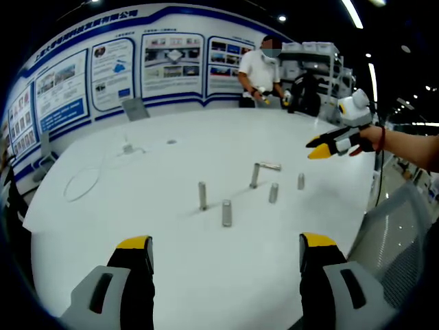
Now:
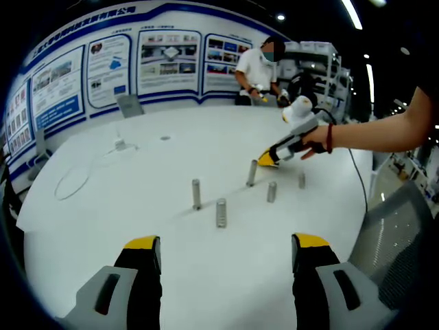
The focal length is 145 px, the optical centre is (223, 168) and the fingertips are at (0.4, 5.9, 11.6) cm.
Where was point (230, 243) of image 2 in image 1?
[234, 241]
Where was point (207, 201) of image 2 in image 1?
[213, 202]
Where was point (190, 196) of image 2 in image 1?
[196, 197]
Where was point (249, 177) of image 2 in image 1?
[252, 179]
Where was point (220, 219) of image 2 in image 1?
[226, 219]
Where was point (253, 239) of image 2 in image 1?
[256, 238]
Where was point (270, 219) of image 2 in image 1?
[272, 219]
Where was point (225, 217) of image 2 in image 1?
[231, 217]
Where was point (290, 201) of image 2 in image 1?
[292, 201]
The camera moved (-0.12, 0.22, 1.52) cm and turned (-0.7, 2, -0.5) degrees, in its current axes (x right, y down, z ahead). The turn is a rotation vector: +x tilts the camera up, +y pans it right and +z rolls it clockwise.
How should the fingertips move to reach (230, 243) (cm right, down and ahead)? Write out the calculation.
Same point in image 1: (234, 241)
Lens distortion: small
With the camera's turn undone = (234, 241) rotated by (0.7, -2, 0.5) degrees = (228, 239)
Parallax in y = 239 - 243 = -4 px, too small to triangulate
Depth by eye: about 19.1 cm
Right of the camera: about 1.0 cm
Down from the camera: about 10.8 cm
From the fingertips = (right, down, depth) - fingertips = (1.0, 10.8, 19.1) - (0.4, 5.9, 11.6) = (0.6, 4.9, 7.5) cm
Between the fingers? no
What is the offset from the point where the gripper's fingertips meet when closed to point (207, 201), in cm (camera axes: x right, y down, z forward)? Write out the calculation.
Same point in image 1: (213, 202)
Lens distortion: small
With the camera's turn undone = (213, 202) rotated by (0.7, -2, 0.5) degrees = (208, 200)
Parallax in x = 208 - 207 = 1 px, too small to triangulate
Depth by eye: about 26.0 cm
Right of the camera = (x - centre x) * depth / focal length = (207 - 223) * 26.0 / 145 = -2.9 cm
Down from the camera = (y - centre y) * depth / focal length = (201 - 168) * 26.0 / 145 = 5.9 cm
From the fingertips = (right, down, depth) - fingertips = (-2.9, 5.9, 26.0) - (0.4, 5.9, 11.6) = (-3.3, 0.0, 14.4) cm
Between the fingers? no
